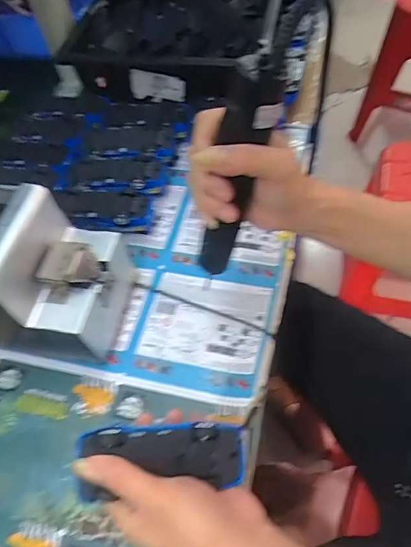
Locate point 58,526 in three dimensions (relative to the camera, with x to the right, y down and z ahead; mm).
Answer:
(-133, 229, 380)

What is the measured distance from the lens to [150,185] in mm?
557

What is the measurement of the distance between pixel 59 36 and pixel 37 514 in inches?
29.71

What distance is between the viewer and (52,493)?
0.398 meters

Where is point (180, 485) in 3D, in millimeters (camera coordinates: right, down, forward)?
(-18, 153, 299)

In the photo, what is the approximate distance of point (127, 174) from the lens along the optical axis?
1.867 feet

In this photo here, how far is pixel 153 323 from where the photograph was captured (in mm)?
483

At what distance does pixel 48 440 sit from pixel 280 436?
739 mm

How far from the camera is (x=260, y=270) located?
50.5 centimetres

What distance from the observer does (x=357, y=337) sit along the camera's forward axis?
2.239ft

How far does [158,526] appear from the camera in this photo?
11.24 inches

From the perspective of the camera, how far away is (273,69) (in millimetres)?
274

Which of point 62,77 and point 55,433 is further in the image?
point 62,77

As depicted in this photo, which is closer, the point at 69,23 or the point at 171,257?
the point at 171,257

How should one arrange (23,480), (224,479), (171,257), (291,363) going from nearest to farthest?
1. (224,479)
2. (23,480)
3. (171,257)
4. (291,363)

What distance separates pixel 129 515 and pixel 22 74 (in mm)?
807

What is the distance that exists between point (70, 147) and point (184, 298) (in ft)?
0.986

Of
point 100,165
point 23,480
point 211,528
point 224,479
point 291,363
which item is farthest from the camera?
point 291,363

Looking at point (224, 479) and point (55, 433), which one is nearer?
point (224, 479)

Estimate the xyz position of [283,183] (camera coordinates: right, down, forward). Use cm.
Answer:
(5.9, -6.7, 31.5)

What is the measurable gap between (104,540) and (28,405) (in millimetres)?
157

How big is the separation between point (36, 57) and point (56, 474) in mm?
759

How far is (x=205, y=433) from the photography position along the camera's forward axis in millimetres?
340
